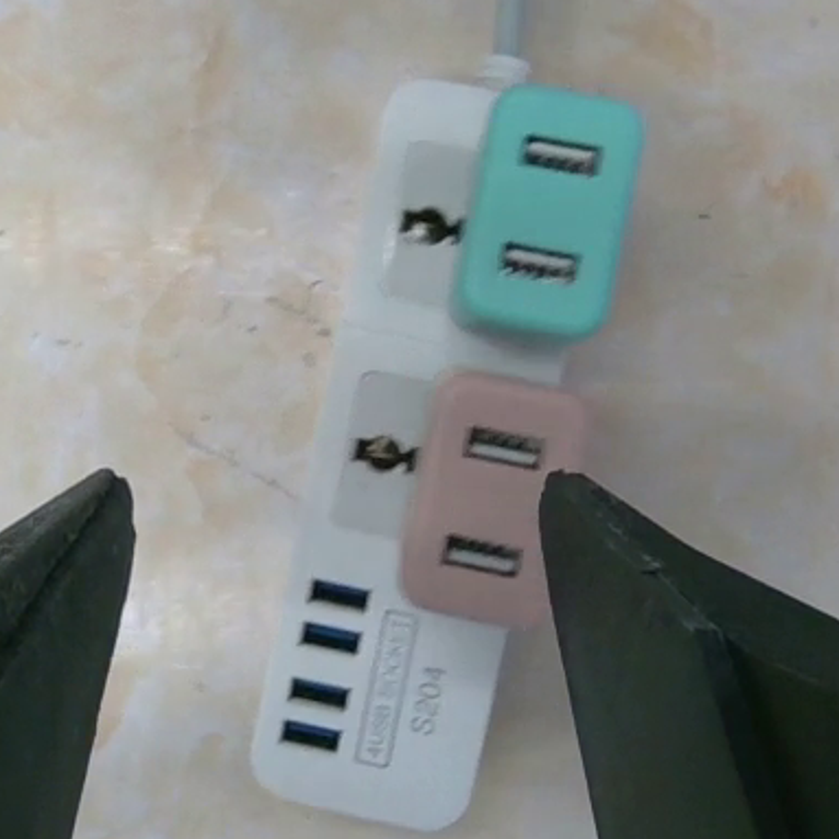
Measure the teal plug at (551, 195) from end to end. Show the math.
True size ≈ 4.0 cm
Opposite edges: (523, 336), (573, 93)
Size in pixels = √((573 − 523)² + (336 − 93)²) = 248 px
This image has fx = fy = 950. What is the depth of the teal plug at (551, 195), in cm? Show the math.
Depth = focal length × true size ÷ size in pixels = 950 × 4.0 ÷ 248 = 15.3 cm
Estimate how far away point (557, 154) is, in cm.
15.5
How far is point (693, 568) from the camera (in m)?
0.100
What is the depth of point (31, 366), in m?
0.237
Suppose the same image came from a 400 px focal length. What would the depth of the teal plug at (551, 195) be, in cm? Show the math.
Depth = focal length × true size ÷ size in pixels = 400 × 4.0 ÷ 248 = 6.5 cm
